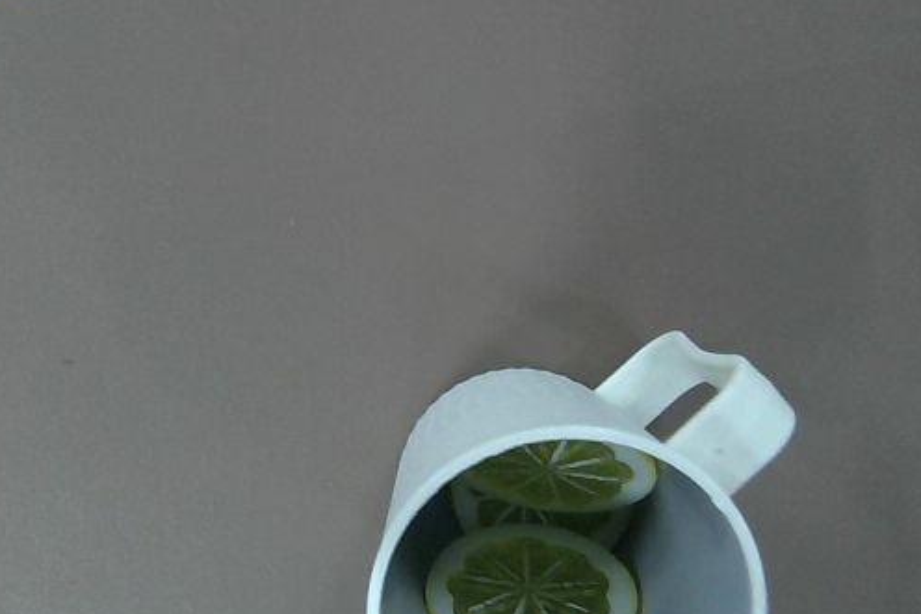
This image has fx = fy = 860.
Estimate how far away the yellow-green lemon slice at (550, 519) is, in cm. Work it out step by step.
Actual span ≈ 5.4 cm
Edge pixels: (451, 502), (623, 532)
Apparent span = √((623 − 451)² + (532 − 502)²) = 175 px
Distance = focal length × actual span / apparent span = 860 × 5.4 / 175 = 26.5 cm
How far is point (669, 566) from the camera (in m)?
0.230
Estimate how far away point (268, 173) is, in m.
0.266
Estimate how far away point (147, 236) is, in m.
0.270
